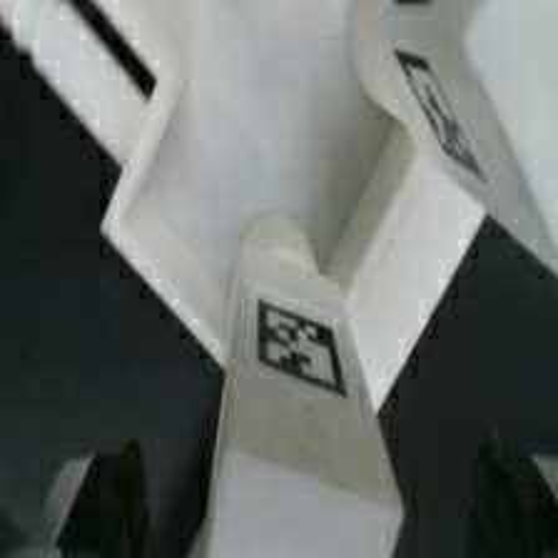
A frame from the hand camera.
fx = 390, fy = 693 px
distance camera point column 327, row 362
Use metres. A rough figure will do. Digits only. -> 0.09
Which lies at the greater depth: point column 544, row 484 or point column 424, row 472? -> point column 424, row 472
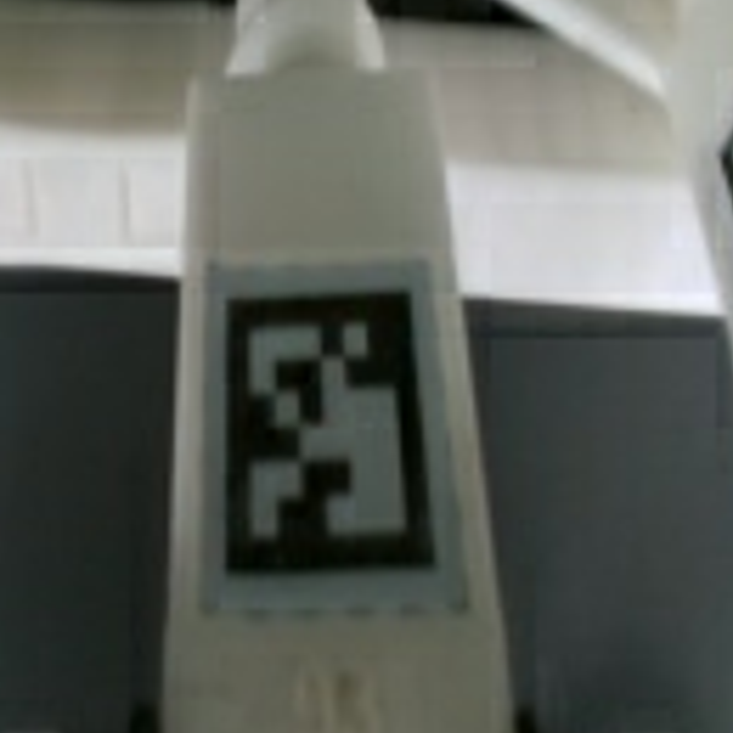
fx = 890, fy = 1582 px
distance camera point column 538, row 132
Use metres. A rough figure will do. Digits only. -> 0.19
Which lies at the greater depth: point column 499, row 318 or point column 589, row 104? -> point column 499, row 318
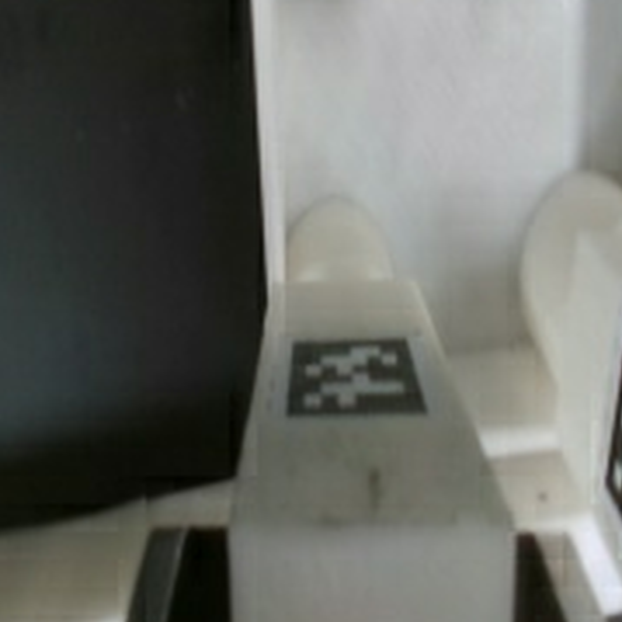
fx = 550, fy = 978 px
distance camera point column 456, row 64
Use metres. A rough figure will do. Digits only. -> 0.14
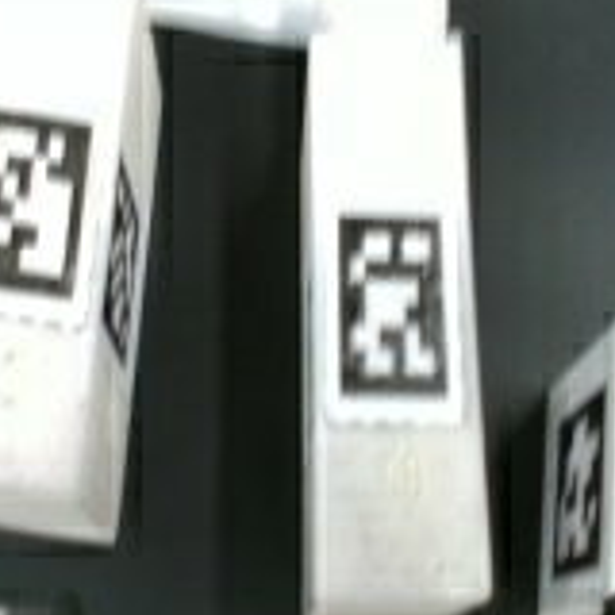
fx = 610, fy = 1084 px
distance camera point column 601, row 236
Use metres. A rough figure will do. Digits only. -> 0.15
